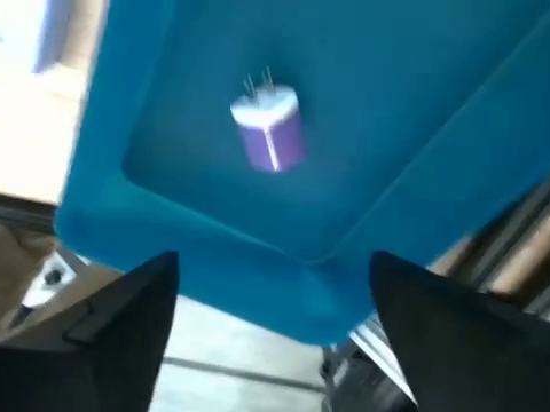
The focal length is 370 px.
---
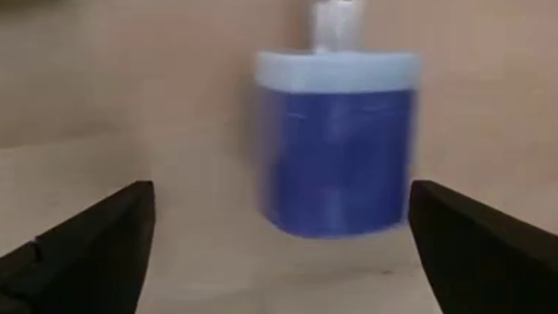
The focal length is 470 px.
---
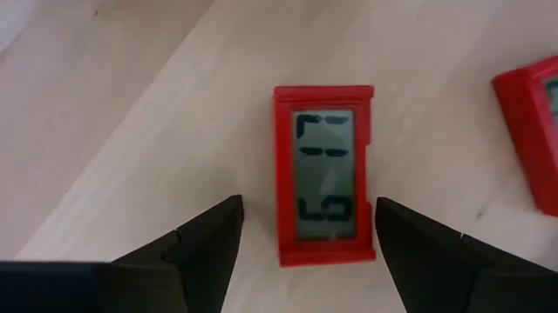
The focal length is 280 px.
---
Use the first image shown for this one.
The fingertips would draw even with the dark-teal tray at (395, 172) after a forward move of 13 centimeters.
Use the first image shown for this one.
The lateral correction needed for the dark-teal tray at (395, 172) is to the right.
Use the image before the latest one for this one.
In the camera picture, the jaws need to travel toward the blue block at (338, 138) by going up.
